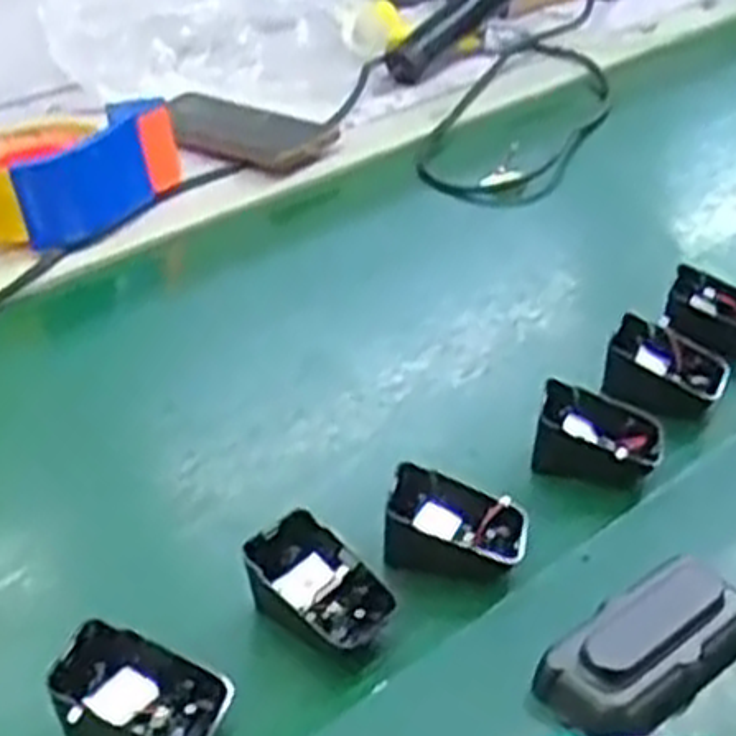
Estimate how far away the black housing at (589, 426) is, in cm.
64.6
